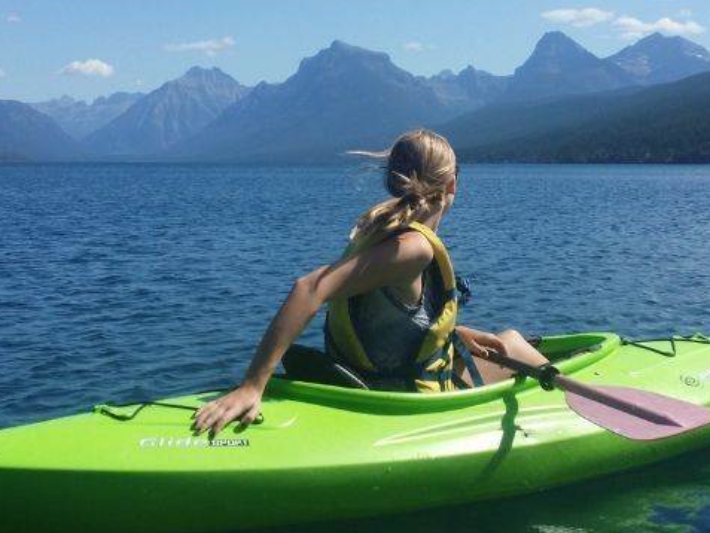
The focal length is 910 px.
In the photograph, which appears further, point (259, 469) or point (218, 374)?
point (218, 374)

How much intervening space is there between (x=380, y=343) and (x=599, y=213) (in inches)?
1677

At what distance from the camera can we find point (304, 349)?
7.30 meters

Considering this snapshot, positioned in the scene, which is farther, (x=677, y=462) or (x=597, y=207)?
(x=597, y=207)

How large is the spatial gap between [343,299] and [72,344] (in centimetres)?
888

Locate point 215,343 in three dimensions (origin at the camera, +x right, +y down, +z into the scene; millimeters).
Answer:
(-2198, 1206, 14416)

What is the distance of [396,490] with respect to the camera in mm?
6949

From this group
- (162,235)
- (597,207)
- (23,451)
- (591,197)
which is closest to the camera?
(23,451)

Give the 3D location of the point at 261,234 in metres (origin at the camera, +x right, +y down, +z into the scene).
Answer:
(-3.67, -1.26, 35.73)

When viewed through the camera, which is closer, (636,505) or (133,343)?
(636,505)

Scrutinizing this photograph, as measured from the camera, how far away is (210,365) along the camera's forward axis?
42.3ft

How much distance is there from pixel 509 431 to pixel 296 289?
100 inches

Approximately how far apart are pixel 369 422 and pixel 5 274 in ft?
59.4

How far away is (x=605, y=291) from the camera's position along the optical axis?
1977 cm

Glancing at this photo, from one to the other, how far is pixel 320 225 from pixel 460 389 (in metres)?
34.0

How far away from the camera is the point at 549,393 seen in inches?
307

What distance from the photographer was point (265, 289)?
66.8 ft

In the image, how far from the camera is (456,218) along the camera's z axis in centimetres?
4482

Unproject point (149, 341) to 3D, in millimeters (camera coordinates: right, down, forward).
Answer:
(-3240, 1186, 14501)

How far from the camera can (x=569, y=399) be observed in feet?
25.1

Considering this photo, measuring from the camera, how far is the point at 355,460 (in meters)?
6.69

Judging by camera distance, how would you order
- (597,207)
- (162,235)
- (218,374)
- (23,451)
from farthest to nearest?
(597,207) > (162,235) > (218,374) > (23,451)

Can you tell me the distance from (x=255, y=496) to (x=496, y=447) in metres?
1.97
